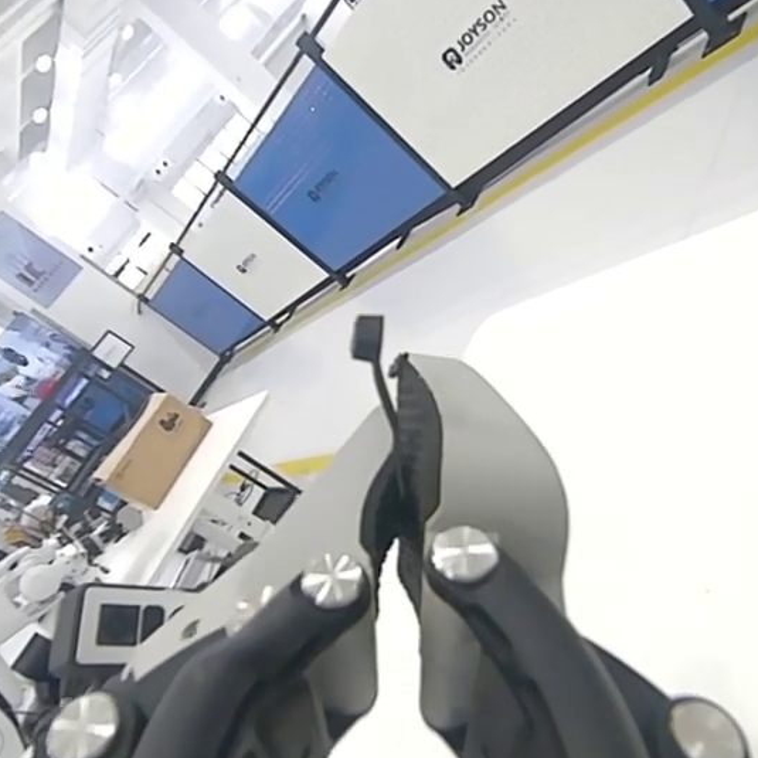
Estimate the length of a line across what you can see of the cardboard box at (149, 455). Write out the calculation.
Physical size: about 30.6 cm
Opposite edges: (123, 497), (184, 402)
Apparent size = sqrt((184 - 123)^2 + (497 - 402)^2) = 113 px
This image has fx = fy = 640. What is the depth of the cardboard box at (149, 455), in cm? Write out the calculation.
Distance from the camera = focal length * physical size / apparent size = 640 * 30.6 / 113 = 173.3 cm
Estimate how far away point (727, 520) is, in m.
0.349
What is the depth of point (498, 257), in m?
2.623
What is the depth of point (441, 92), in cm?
277.6
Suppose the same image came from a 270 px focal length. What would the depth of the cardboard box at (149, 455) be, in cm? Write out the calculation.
Distance from the camera = focal length * physical size / apparent size = 270 * 30.6 / 113 = 73.1 cm
